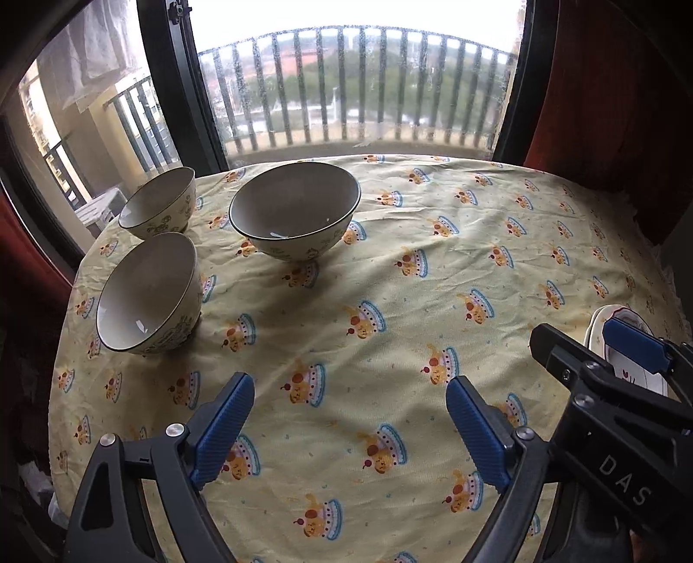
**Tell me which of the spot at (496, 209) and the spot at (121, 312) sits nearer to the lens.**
The spot at (121, 312)

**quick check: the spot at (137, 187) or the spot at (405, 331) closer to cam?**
The spot at (405, 331)

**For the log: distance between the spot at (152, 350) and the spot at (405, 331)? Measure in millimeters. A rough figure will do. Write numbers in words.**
Two hundred twenty-four millimetres

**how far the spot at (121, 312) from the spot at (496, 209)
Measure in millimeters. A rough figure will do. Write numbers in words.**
Four hundred eighty-seven millimetres

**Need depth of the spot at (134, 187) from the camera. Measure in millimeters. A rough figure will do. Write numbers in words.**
One thousand six hundred seventy-four millimetres

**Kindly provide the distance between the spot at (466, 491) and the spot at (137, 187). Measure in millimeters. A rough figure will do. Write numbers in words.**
Two thousand eight hundred twenty-seven millimetres

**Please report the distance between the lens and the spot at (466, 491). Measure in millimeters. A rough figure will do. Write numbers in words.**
One hundred sixty-two millimetres

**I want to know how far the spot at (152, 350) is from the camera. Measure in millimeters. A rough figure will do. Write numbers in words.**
One hundred seventy-five millimetres

